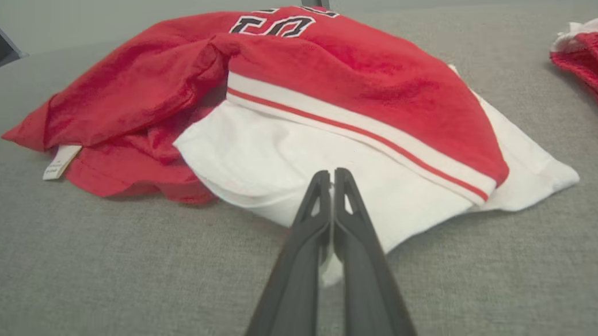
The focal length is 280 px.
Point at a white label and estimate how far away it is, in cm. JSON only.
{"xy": [66, 149], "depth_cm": 22.6}
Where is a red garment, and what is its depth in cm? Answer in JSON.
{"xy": [319, 70], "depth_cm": 16.3}
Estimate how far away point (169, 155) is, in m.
0.197
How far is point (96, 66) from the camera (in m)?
0.228
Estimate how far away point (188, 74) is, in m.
0.191
